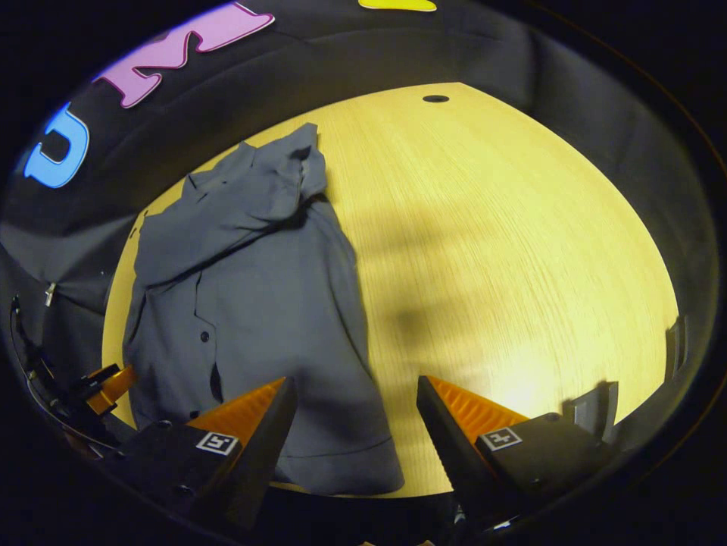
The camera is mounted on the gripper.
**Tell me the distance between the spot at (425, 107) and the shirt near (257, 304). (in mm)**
484 mm

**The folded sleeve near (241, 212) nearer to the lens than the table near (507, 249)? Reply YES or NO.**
NO

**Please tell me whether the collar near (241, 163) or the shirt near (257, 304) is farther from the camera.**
the collar

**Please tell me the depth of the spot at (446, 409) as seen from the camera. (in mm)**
96 mm

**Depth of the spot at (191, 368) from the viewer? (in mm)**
219 mm

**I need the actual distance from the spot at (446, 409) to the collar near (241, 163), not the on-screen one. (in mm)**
546 mm

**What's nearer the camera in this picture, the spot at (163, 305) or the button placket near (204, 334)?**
the button placket near (204, 334)

